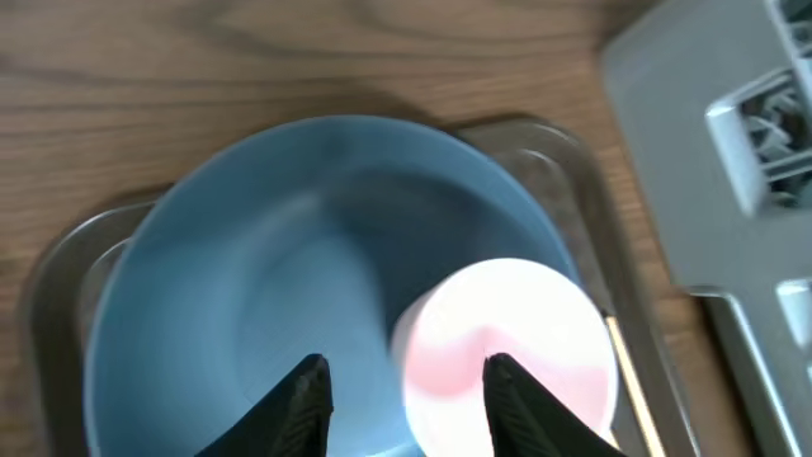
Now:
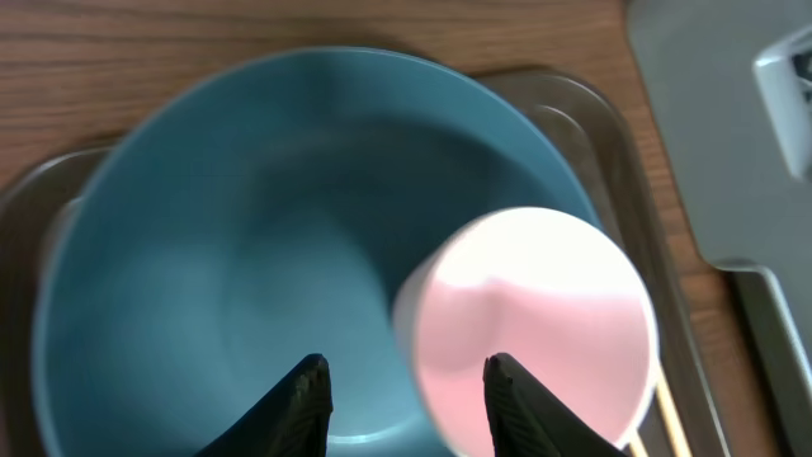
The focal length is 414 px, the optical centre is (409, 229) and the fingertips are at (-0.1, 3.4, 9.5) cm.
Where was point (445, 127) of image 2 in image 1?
[435, 178]
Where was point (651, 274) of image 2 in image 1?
[625, 300]
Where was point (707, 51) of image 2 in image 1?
[669, 100]
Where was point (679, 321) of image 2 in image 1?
[652, 342]
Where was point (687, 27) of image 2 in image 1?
[650, 78]
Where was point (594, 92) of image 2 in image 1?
[569, 137]
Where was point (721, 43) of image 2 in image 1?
[680, 94]
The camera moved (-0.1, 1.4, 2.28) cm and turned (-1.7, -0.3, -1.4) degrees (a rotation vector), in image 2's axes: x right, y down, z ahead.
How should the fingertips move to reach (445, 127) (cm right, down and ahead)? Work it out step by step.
Match in image 1: (435, 178)
Lens distortion: small
Without the rotation = (435, 178) rotated by (1.7, 0.3, 1.4) degrees = (439, 166)
Parallax in y = 166 - 127 = 39 px
Pixels from centre = 166 - 229 = -63 px
Depth = (focal length * move down - pixels from centre * move ahead) / parallax = (414 * 1.4 - (-63) * 2.28) / 39 = (579.6 - (-143.64)) / 39 = 723.24 / 39 = 18.5 cm
Right of the camera = (x - centre x) * depth / focal length = (445 - 409) * 18.5 / 414 = 1.6 cm
Down from the camera = (y - centre y) * depth / focal length = (127 - 229) * 18.5 / 414 = -4.6 cm
From the fingertips = (right, down, depth) - fingertips = (1.6, -4.6, 18.5) - (-0.1, 3.4, 9.5) = (1.7, -8.0, 9.0) cm
Would closing now pinch that exact spot? no
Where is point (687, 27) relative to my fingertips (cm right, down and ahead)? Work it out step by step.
Match in image 1: (650, 78)
Lens distortion: small
Without the rotation = (650, 78) rotated by (1.7, 0.3, 1.4) degrees = (659, 70)
Parallax in y = 70 - 27 = 43 px
Pixels from centre = 70 - 229 = -159 px
Depth = (focal length * move down - pixels from centre * move ahead) / parallax = (414 * 1.4 - (-159) * 2.28) / 43 = (579.6 - (-362.52)) / 43 = 942.12 / 43 = 21.9 cm
Right of the camera ≈ 14.9 cm
Down from the camera ≈ -10.8 cm
From the fingertips = (right, down, depth) - fingertips = (14.9, -10.8, 21.9) - (-0.1, 3.4, 9.5) = (15.0, -14.2, 12.4) cm
Would closing now pinch that exact spot? no
